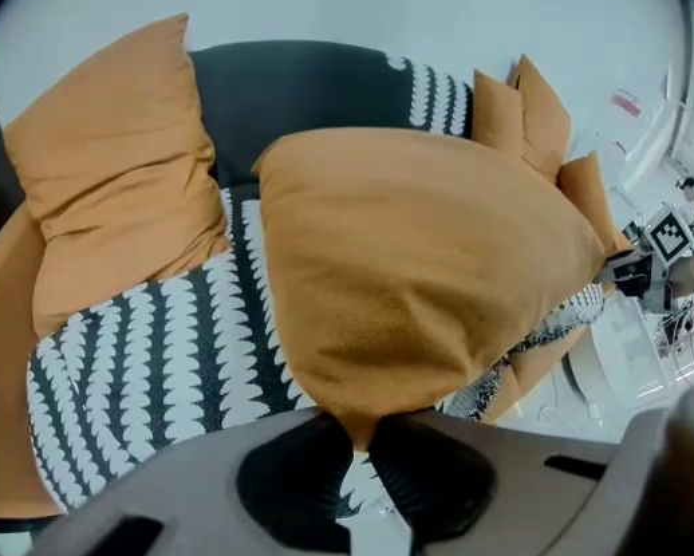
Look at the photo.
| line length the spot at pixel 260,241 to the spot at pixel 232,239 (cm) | 4.6 |
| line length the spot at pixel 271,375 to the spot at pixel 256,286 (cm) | 11.0 |
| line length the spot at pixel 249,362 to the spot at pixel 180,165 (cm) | 30.5 |
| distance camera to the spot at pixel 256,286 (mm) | 233 |
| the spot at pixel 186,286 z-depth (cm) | 21.8 |
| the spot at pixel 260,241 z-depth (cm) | 27.7 |
